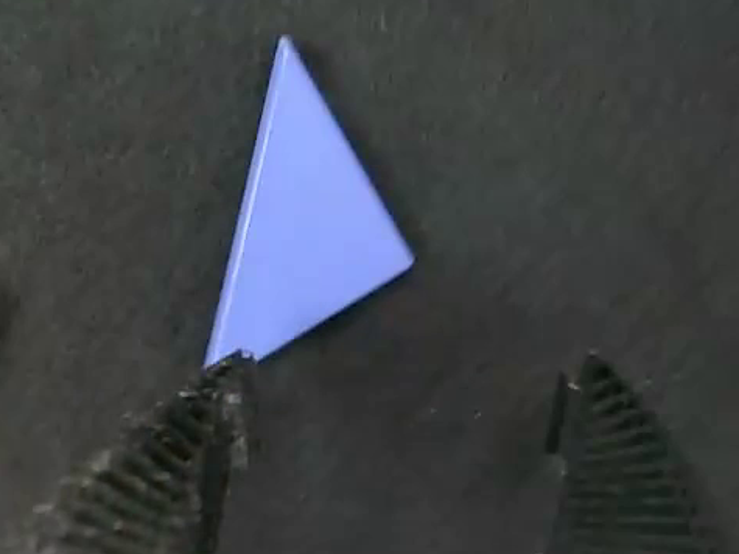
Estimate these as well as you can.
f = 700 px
which one is more distant the surface at (725, 445) or the surface at (185, 223) the surface at (725, 445)
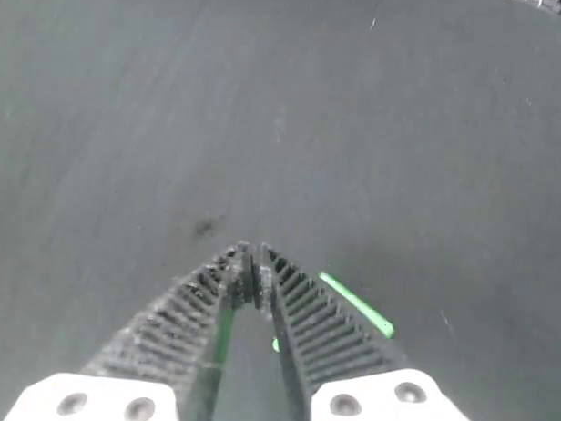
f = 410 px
which one is more distant the surface at (358, 374) or the surface at (246, 215) the surface at (246, 215)
